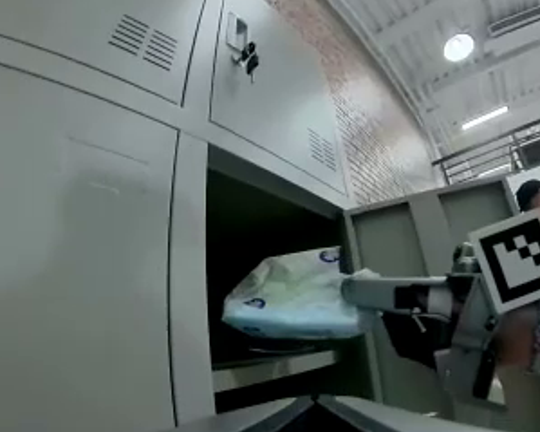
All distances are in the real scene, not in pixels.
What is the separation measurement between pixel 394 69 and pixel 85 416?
539.0 centimetres

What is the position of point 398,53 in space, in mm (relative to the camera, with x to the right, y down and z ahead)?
(2043, -2840, 4117)

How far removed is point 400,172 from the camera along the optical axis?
2505mm

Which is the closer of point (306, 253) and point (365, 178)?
point (306, 253)

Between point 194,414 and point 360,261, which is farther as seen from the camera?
point 360,261

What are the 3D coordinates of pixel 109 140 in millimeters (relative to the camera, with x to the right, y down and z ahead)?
(-122, -61, 200)

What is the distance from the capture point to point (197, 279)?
205mm

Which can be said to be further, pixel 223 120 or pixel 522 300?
pixel 223 120

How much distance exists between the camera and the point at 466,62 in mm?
4033

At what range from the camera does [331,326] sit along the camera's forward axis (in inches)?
9.06

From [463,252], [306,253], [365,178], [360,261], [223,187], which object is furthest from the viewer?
[365,178]

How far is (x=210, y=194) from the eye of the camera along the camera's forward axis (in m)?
0.343

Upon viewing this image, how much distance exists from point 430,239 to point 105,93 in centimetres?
41.2

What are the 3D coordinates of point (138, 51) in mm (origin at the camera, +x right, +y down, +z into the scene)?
(-132, -166, 253)

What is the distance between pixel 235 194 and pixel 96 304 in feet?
0.732

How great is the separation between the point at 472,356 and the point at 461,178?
18.828ft

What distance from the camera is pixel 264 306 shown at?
264mm

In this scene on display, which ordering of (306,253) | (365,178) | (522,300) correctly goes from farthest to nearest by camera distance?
(365,178), (306,253), (522,300)

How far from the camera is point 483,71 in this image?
3911mm

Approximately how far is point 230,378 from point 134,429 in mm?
117

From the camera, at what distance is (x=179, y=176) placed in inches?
9.18

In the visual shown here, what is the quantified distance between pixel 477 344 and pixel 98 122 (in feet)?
1.095

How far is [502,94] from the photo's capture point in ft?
13.455
